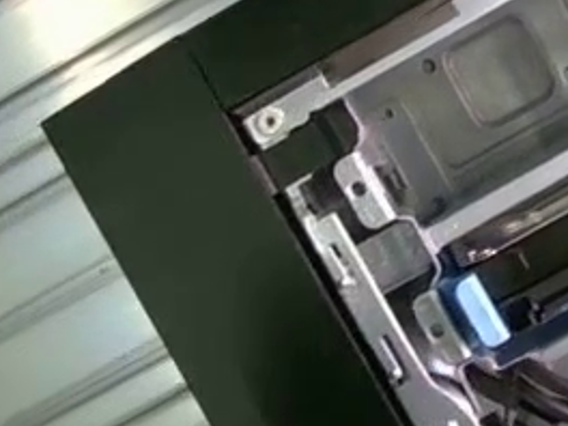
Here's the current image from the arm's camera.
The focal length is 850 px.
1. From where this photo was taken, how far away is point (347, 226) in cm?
19.5 cm
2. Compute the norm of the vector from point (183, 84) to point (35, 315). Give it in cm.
22.5 cm
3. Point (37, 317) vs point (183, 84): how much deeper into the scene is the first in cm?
19.7 cm
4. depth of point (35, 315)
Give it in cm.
37.6 cm
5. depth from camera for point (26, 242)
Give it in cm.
37.4 cm
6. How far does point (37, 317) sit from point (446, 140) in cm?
18.8 cm
